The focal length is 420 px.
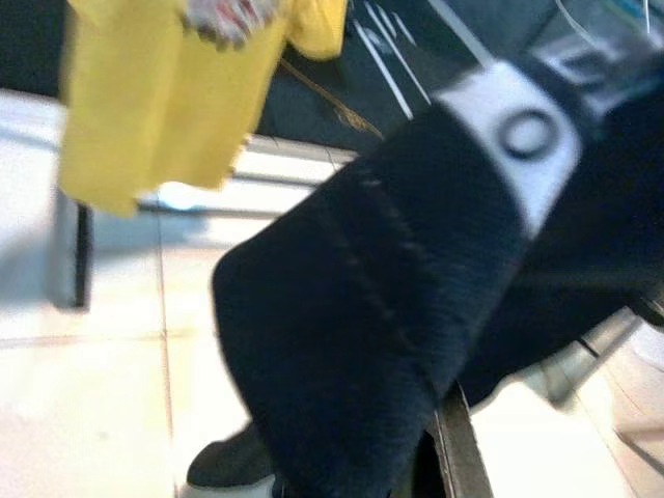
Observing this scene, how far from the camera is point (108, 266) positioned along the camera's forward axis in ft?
2.625

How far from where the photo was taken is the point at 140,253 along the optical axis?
0.844 meters

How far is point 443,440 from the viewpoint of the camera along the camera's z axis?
67 millimetres

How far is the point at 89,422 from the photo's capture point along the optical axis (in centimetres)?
65.8

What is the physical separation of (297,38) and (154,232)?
1.661 feet

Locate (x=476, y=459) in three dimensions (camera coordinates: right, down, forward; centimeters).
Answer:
(2.3, 3.5, 6.9)

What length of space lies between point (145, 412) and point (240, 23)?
0.619 meters

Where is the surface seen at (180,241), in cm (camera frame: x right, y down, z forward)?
(-33.1, -1.3, 89.6)

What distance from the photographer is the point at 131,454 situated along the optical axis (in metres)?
0.659

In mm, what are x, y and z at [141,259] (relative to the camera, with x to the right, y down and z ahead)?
(-385, 25, 834)

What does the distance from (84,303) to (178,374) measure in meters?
0.212

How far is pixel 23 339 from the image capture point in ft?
2.240

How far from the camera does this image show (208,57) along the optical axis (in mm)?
555

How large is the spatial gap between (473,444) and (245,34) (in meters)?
0.585

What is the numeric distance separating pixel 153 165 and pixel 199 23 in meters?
0.233

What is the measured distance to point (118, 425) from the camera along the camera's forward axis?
67.4cm

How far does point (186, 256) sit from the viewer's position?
88.0 cm
